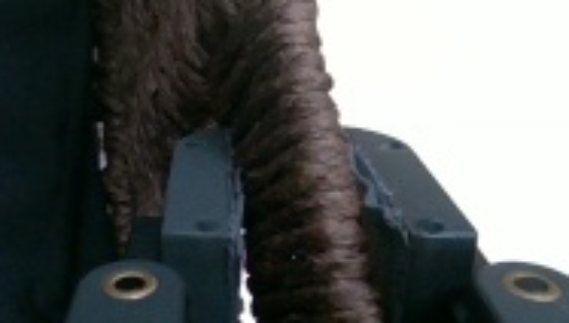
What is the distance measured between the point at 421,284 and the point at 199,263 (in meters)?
0.026

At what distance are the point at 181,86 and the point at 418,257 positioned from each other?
5.9cm

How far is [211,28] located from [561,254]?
0.179 m

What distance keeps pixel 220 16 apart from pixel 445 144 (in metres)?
0.151

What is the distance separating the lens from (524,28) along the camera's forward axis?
26.5 cm

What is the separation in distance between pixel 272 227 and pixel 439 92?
16.7cm

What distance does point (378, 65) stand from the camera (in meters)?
0.237

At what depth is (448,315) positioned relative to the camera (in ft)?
0.260

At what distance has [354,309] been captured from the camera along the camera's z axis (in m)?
0.079

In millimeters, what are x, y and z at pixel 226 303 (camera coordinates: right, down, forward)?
(-7, 17, 78)

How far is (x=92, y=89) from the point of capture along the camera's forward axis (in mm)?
194

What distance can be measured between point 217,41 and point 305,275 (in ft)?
0.132

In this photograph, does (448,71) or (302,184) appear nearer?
(302,184)

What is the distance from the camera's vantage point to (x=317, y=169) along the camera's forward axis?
85 millimetres

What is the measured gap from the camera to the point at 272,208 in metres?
0.089

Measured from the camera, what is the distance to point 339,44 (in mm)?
235

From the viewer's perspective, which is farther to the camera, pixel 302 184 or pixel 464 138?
pixel 464 138

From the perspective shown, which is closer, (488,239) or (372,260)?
(372,260)

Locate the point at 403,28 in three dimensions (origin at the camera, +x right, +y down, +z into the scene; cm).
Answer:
(4.2, -4.8, 24.6)

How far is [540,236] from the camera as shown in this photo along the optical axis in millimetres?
236

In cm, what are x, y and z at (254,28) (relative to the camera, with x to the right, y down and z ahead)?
(-0.5, -1.9, 9.4)
